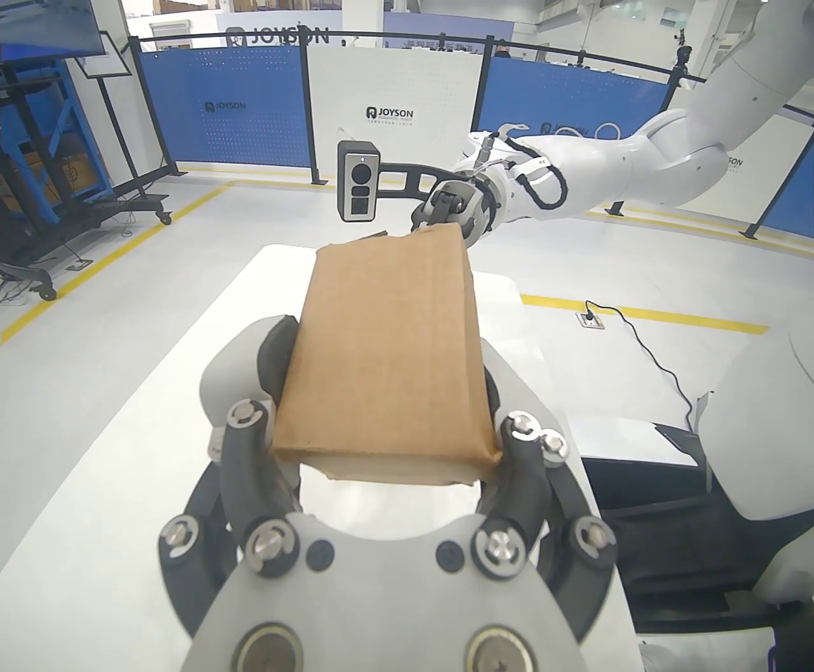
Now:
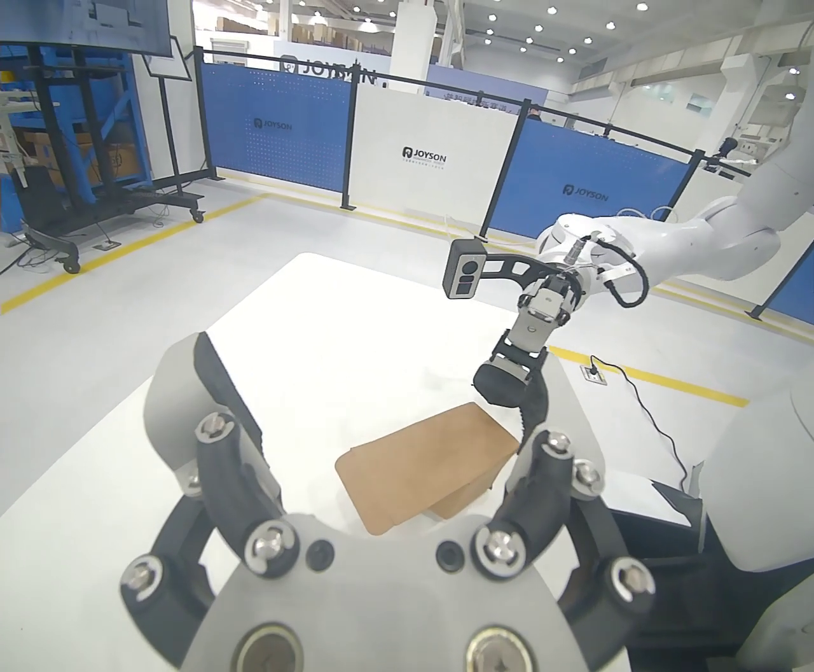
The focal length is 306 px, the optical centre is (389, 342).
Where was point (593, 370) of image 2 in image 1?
[589, 316]
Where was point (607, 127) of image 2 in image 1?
[579, 55]
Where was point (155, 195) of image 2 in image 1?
[117, 204]
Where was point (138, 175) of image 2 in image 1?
[97, 186]
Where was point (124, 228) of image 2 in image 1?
[93, 244]
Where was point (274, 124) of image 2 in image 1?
[226, 105]
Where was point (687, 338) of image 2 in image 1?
[683, 268]
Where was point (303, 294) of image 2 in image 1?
[271, 292]
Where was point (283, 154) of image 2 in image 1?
[242, 136]
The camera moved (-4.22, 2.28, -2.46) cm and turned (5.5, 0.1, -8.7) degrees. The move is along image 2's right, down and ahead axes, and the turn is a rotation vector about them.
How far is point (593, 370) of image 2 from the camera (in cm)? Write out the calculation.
Match in image 1: (589, 316)
Lens distortion: small
With the camera's turn undone = (589, 316) rotated by (-5.5, -0.1, 8.7) degrees = (588, 376)
Parallax in y = 376 - 370 = 6 px, too small to triangulate
Depth by eye ~ 165.6 cm
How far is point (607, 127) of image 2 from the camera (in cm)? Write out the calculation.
Match in image 1: (579, 55)
Lens distortion: too large to triangulate
Depth by eye ~ 252.4 cm
